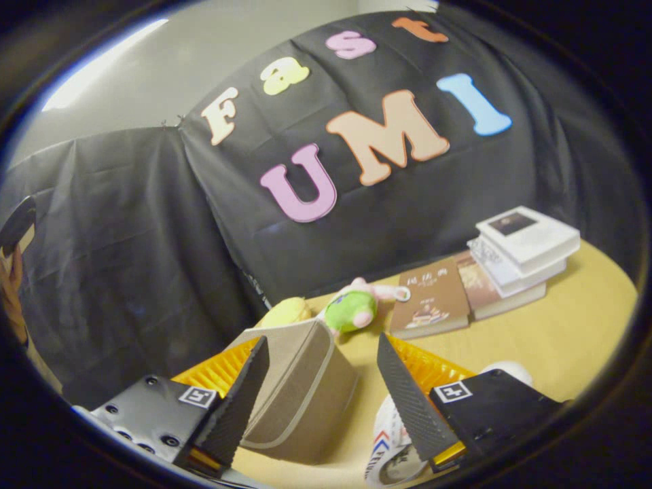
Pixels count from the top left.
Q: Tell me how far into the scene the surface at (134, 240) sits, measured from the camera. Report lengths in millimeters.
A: Around 645 millimeters
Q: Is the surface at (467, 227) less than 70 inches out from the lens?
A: Yep
